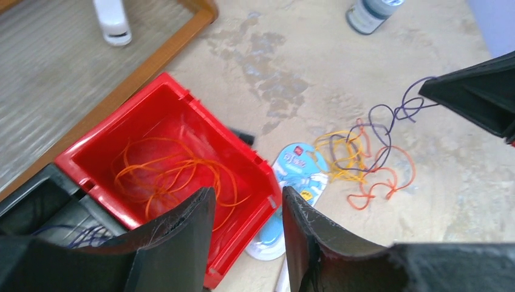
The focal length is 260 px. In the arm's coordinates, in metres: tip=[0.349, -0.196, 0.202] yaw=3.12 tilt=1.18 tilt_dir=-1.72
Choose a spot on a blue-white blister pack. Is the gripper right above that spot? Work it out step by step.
Blue-white blister pack: at (299, 166)
Spot straight below the gripper: (209, 216)
Gap right in the image ≈ 0.120 m
Gap up in the image ≈ 0.071 m
Image right, in the arm's axes = (cos(yaw), sin(yaw)) = (cos(3.12), sin(3.12)) = (-1.000, 0.022)
Image up, in the arm's axes = (-sin(yaw), cos(yaw)) = (-0.022, -1.000)
Move = gap right · image right + gap up · image up = 0.120 · (-1.000, 0.022) + 0.071 · (-0.022, -1.000) = (-0.122, -0.068) m
Target = tip + move = (0.349, -0.196) + (-0.122, -0.068) = (0.227, -0.264) m
Distance to move = √((-0.122)² + (-0.068)²) = 0.140 m
Lined up (within 0.02 m)? 0.140 ≥ 0.02, so no
